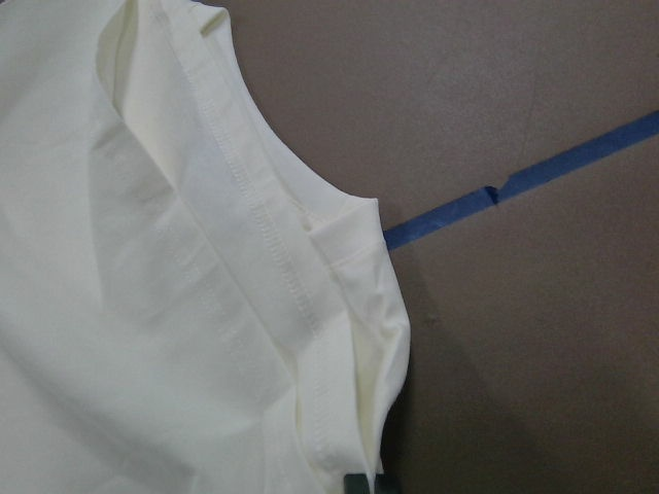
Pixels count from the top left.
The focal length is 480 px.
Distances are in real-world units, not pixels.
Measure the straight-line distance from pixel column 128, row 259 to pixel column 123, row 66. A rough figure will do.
Just about 14 centimetres.
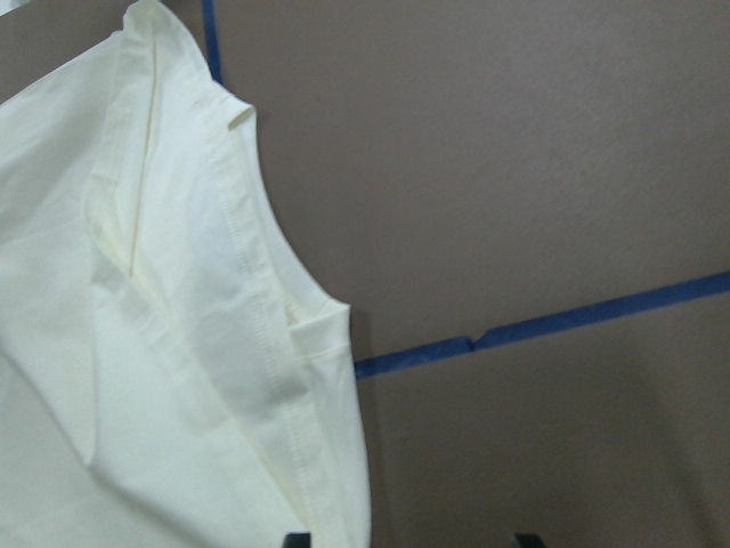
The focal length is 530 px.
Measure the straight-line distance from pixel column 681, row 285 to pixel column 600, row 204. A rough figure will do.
Just about 6 centimetres.
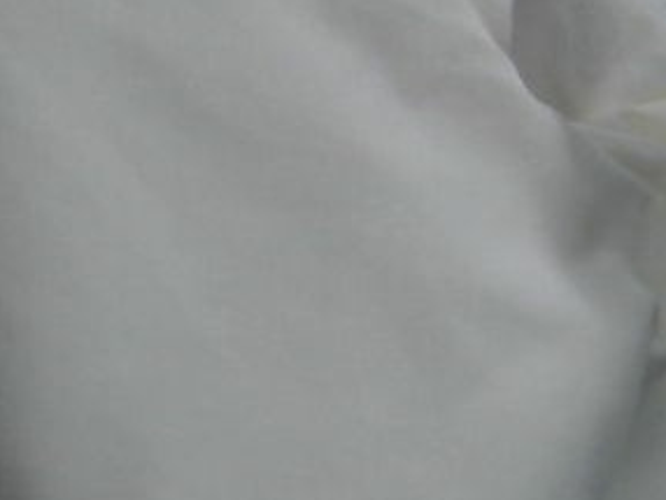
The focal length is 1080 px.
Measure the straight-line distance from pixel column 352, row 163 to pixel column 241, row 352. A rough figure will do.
Just about 4 centimetres.
